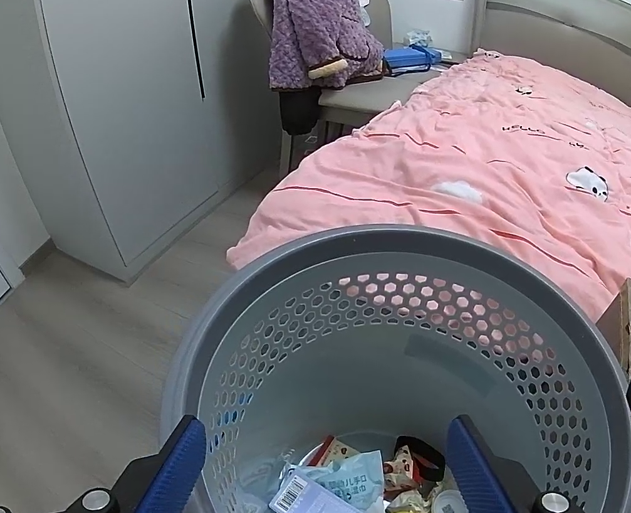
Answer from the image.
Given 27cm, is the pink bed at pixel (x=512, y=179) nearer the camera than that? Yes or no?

no

